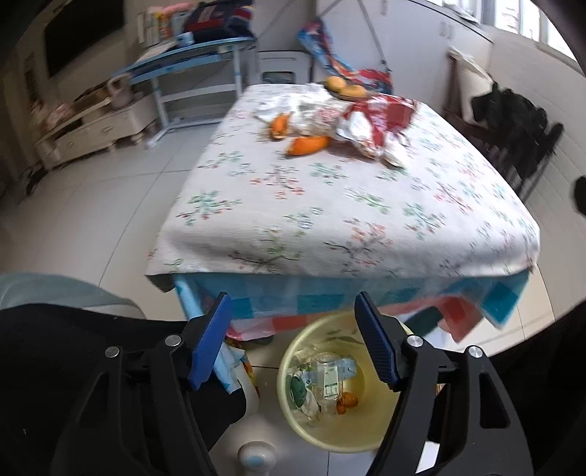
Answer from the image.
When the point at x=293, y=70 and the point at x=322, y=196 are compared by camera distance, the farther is the point at x=293, y=70.
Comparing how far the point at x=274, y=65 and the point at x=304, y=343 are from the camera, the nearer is the point at x=304, y=343.
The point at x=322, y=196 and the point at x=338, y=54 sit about 121.6 centimetres from each other.
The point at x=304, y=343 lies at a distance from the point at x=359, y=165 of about 25.1 centimetres.
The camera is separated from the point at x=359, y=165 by 24.1 centimetres.
